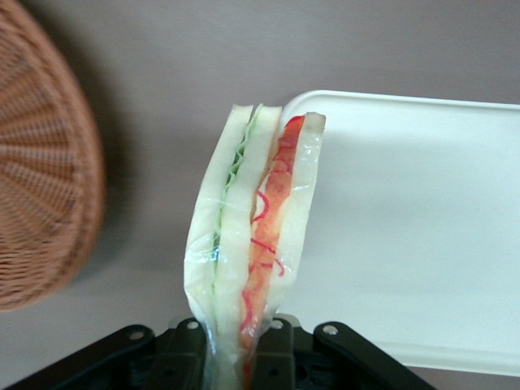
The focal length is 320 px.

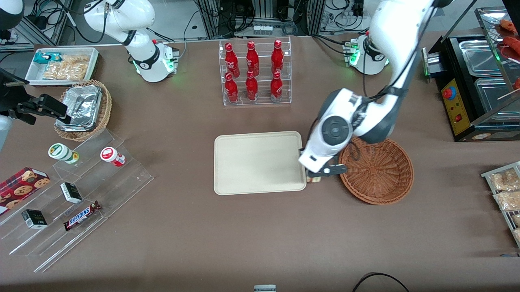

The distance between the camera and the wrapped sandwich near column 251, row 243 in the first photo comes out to 4.7 inches.
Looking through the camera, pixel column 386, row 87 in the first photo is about 9.8 inches away.
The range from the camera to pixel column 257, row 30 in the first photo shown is 9.5 inches.
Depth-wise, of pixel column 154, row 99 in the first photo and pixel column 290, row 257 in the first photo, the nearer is pixel column 290, row 257 in the first photo.
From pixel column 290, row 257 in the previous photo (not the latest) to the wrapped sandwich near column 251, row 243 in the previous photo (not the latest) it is 0.6 inches.
